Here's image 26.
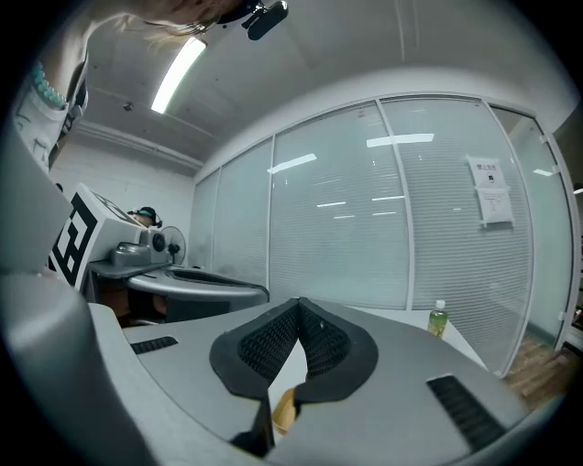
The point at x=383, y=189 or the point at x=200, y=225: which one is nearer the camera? the point at x=383, y=189
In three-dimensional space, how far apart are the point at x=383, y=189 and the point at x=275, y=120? 1.52 meters
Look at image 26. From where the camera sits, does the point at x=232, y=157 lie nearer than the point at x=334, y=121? nope
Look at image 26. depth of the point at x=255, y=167 1.51 meters
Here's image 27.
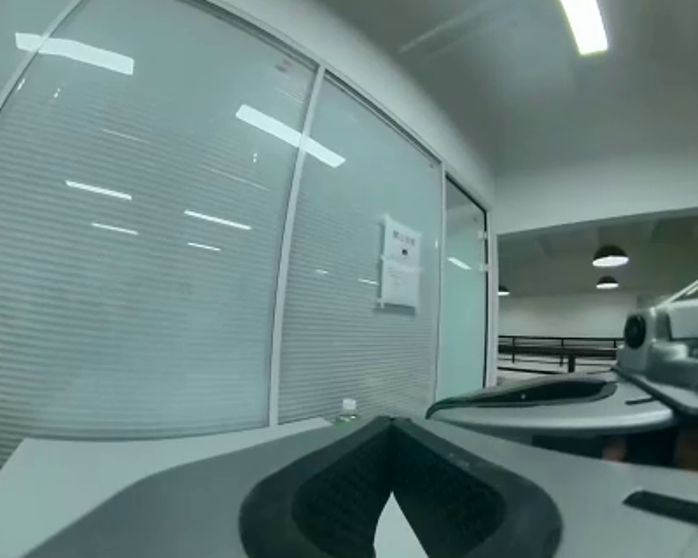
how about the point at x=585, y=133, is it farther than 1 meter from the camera yep
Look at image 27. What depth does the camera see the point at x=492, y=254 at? 2.41 meters
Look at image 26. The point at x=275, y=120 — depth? 1.43 meters
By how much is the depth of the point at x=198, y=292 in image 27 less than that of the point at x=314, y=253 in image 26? 0.21 meters
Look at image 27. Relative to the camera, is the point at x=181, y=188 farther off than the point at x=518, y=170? nope
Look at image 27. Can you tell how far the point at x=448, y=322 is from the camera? 1.78 meters
